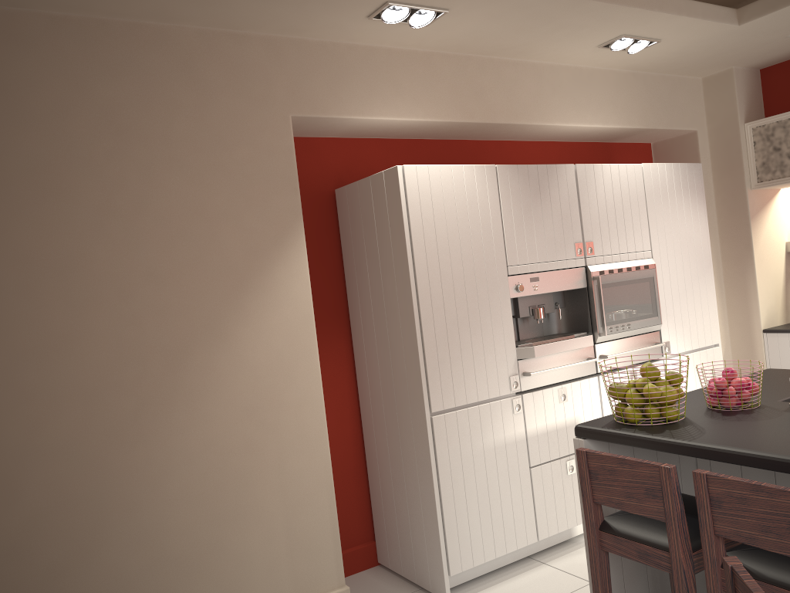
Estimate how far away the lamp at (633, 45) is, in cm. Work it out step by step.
Edges: (600, 45), (659, 40)
Physical span ≈ 37.1 cm
Span in the image = √((659 - 600)² + (45 - 40)²) = 59 px
Focal length ≈ 680 px
Depth = focal length × physical span / span in the image = 680 × 37.1 / 59 = 427.6 cm
